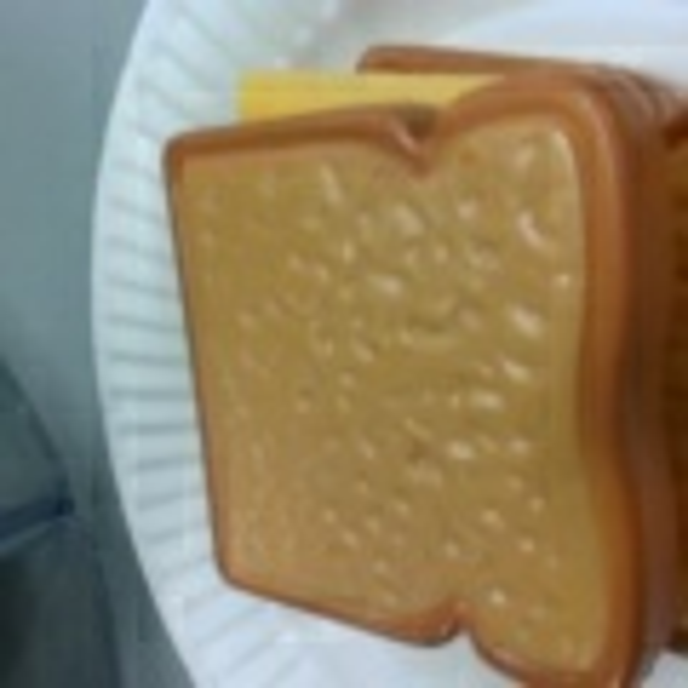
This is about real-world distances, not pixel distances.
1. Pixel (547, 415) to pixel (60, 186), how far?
174 millimetres
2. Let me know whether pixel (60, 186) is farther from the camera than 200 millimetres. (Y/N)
Y
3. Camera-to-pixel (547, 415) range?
112 millimetres
